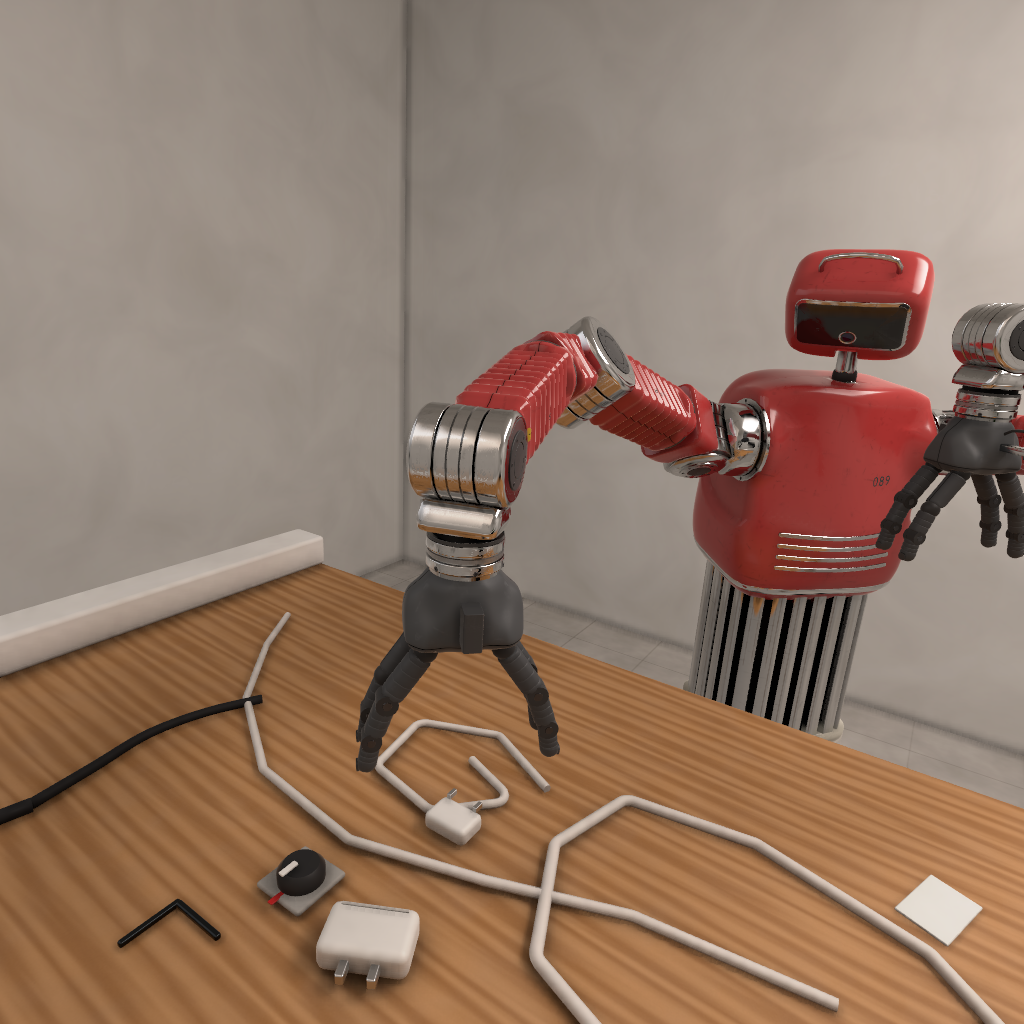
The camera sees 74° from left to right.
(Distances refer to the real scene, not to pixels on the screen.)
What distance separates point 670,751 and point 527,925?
1.059ft

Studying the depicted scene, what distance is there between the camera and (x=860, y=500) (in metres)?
1.078

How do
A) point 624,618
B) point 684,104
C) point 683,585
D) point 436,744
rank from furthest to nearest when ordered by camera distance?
1. point 624,618
2. point 683,585
3. point 684,104
4. point 436,744

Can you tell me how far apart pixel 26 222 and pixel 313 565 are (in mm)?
1357

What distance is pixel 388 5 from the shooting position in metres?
2.703

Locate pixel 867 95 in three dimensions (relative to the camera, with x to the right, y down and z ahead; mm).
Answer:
(1045, -1224, 2002)

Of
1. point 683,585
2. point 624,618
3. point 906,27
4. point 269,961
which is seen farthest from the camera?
point 624,618

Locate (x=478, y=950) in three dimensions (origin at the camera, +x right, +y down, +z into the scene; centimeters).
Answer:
(-2.9, 37.6, 58.5)

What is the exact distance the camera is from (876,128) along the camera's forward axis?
2.008 meters

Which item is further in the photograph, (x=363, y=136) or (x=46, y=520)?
(x=363, y=136)

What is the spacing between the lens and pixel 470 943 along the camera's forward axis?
1.939 feet

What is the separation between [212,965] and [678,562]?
228.0 cm

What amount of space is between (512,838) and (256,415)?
2218 mm

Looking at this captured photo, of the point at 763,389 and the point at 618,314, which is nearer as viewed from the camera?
the point at 763,389

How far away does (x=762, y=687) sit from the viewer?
1.181 meters

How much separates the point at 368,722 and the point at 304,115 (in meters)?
2.626

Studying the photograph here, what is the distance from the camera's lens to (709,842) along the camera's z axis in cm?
71.9

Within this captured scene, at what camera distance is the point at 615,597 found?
2.839 metres

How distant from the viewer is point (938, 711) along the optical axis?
2254mm

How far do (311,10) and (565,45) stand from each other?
0.913m

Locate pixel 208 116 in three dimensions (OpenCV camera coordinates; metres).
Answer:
(-0.979, -1.275, 2.198)

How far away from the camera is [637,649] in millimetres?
2686

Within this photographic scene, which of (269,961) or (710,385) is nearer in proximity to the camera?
(269,961)
